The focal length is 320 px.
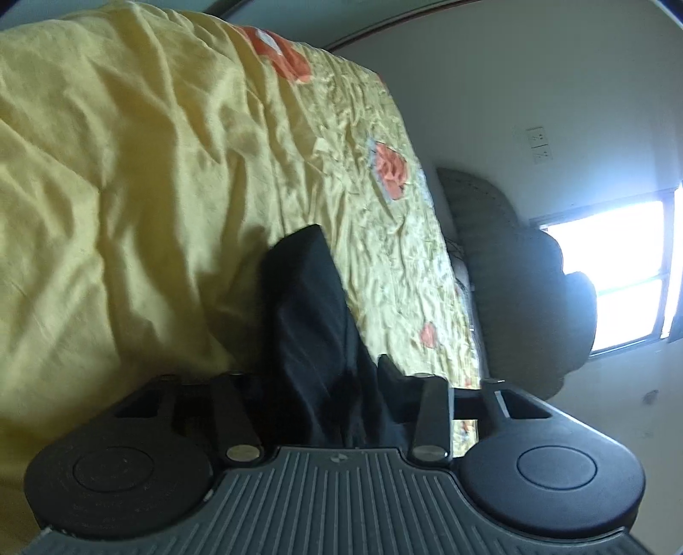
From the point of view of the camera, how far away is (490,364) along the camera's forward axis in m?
1.879

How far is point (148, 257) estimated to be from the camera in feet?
0.329

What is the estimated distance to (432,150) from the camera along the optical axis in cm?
148.7

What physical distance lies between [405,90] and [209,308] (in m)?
1.637

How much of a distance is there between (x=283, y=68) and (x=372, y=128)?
0.240 meters

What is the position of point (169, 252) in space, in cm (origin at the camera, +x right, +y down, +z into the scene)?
(-6.3, -1.3, 10.6)

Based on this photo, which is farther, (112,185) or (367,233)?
(367,233)

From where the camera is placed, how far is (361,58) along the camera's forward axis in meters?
1.320

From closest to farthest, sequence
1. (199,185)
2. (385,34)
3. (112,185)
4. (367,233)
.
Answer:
1. (112,185)
2. (199,185)
3. (367,233)
4. (385,34)

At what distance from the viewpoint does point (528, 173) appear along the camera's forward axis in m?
1.370

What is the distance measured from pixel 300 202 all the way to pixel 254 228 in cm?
5.9

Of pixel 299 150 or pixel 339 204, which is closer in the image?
pixel 299 150

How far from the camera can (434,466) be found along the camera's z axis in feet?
0.190

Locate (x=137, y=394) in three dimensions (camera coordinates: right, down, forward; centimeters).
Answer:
(-6.2, 3.3, 8.0)

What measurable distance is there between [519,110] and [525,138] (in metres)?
0.150

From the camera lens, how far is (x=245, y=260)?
0.505 ft

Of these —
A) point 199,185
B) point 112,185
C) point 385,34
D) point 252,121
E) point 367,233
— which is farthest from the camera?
point 385,34

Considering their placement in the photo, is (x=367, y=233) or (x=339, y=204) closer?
(x=339, y=204)

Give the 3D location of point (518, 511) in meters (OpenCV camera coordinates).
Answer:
(0.032, 0.040, 0.040)

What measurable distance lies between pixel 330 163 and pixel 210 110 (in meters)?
0.138

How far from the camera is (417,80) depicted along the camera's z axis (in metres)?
1.327

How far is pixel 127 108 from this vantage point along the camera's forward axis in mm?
92

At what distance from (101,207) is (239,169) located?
84 millimetres
